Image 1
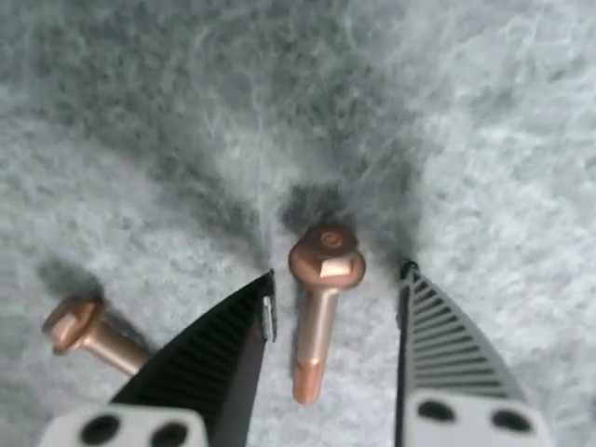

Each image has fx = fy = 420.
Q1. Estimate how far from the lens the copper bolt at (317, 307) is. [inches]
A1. Approx. 4.4 inches.

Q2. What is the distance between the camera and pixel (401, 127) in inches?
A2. Approx. 3.8 inches.

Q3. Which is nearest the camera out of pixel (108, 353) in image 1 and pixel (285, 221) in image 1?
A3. Pixel (285, 221) in image 1.

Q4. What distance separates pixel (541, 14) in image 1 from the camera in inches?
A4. Approx. 3.3 inches.

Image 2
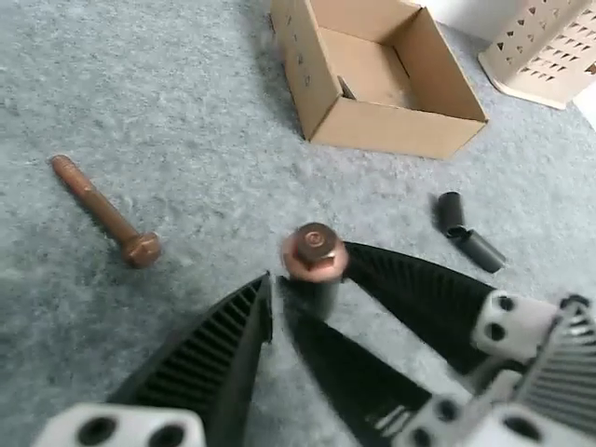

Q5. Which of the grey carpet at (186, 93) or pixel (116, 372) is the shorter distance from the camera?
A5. Pixel (116, 372).

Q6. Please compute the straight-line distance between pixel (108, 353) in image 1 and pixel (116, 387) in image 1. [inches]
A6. Approx. 1.3 inches.

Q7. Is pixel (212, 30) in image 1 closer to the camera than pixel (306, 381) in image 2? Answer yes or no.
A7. Yes.

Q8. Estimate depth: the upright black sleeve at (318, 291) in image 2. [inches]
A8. Approx. 5.3 inches.

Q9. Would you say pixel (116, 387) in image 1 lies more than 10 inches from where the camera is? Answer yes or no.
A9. No.

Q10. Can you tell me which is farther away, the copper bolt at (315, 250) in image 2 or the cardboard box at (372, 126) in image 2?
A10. The cardboard box.

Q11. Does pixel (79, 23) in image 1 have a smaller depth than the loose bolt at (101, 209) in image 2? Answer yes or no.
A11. Yes.

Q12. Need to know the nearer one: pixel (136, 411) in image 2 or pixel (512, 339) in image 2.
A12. Pixel (136, 411) in image 2.

